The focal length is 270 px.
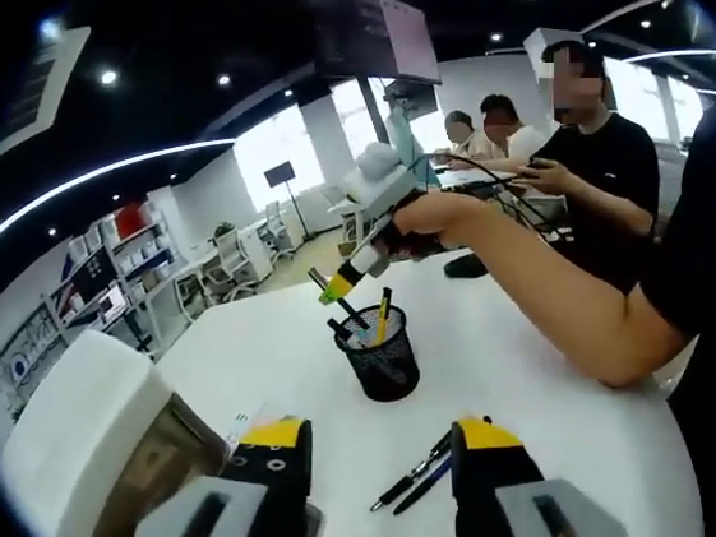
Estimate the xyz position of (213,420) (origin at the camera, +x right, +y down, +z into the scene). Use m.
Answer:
(-0.267, 0.261, 0.377)

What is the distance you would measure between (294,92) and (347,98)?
90.5cm

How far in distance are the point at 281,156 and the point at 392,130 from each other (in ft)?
14.407

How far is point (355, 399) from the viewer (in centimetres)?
33.6

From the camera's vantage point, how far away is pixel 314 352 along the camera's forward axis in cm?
47.1

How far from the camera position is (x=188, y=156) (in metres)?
4.138

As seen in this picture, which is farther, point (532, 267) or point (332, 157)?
point (332, 157)

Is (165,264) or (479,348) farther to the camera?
(165,264)

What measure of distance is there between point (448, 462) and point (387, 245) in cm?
23.8

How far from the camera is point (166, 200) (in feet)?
14.707

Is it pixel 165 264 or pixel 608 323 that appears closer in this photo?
pixel 608 323

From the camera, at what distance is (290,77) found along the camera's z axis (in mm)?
3135

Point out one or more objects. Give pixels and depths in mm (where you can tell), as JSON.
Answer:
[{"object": "white counter", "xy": [567, 441], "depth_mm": 162}, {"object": "mesh pen cup", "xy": [380, 352]}]

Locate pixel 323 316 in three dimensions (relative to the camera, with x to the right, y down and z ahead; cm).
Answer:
(-7.7, 10.6, 58.3)

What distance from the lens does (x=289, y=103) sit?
13.179 feet

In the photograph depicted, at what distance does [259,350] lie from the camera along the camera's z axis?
0.547 meters

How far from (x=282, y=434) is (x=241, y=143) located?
556.6 centimetres

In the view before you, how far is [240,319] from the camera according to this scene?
0.750 meters
